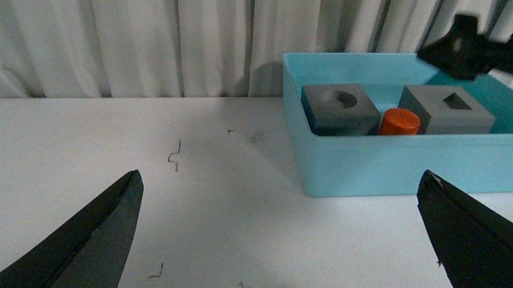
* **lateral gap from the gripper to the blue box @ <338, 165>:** Right 4.1 inches.
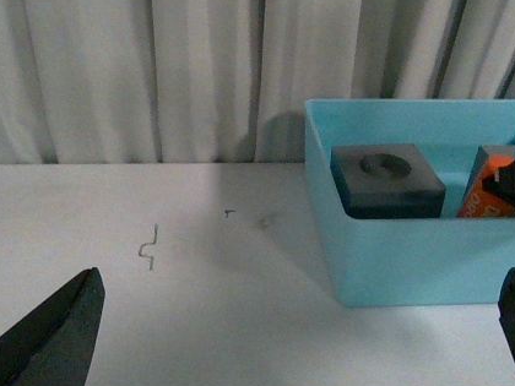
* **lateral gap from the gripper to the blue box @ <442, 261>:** Right 6.0 inches.
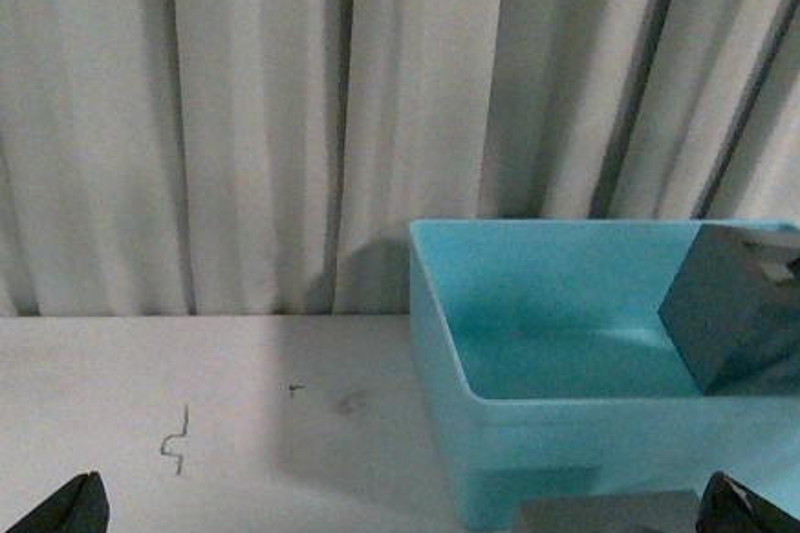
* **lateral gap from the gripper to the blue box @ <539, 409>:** Right 4.1 inches.
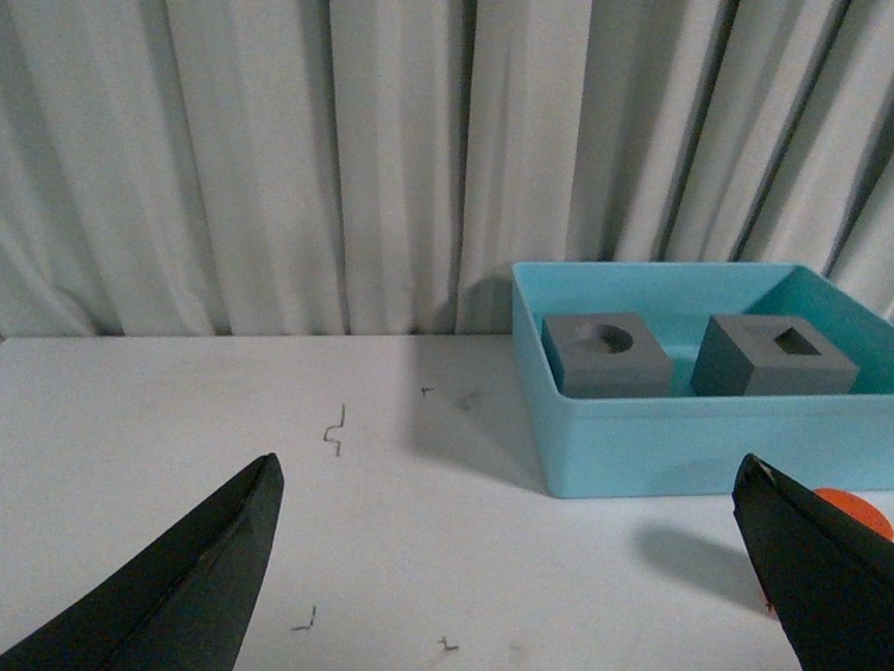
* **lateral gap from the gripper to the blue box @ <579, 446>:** Right 3.4 inches.
